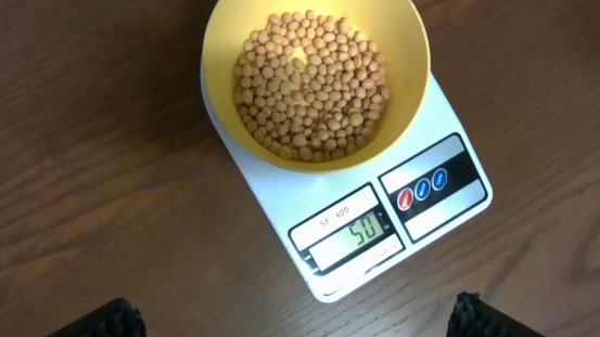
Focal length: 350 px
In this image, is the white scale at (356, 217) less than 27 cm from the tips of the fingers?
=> Yes
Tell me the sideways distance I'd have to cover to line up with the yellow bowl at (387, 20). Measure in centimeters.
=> 5.4 to the right
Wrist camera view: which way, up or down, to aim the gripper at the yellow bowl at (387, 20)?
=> up
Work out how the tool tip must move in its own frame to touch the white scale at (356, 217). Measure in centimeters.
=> 4.1 to the right, 4.9 down, 14.3 forward
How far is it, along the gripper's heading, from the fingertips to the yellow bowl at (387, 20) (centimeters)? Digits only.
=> 16.5
